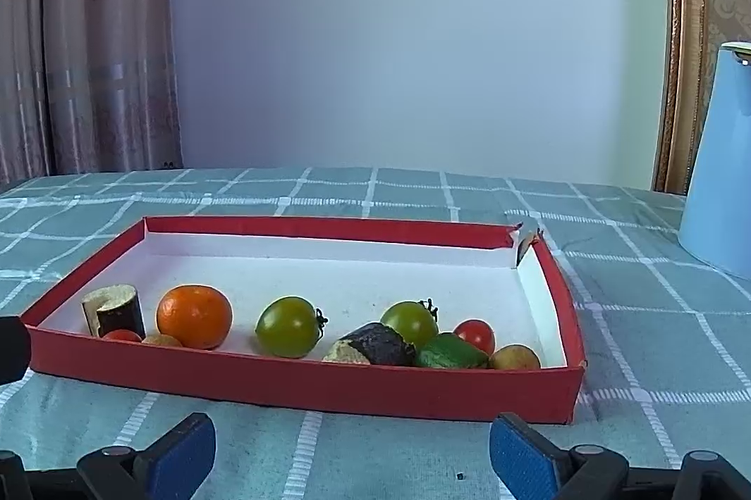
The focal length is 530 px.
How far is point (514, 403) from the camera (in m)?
0.243
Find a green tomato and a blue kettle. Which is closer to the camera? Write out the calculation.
Green tomato: pixel (290, 326), depth: about 28.6 cm
Blue kettle: pixel (748, 208), depth: about 40.1 cm
Depths: 28.6 < 40.1
Closer to the camera: green tomato
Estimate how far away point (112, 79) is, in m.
1.165
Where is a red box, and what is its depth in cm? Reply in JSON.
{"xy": [360, 266], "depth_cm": 40.7}
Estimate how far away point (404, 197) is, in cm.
59.5
